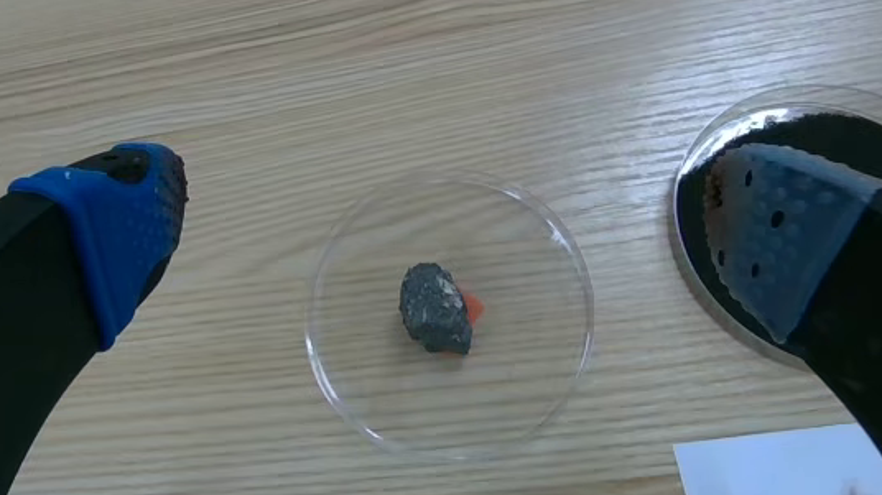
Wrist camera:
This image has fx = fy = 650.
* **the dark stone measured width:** 19mm.
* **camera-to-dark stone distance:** 190mm.
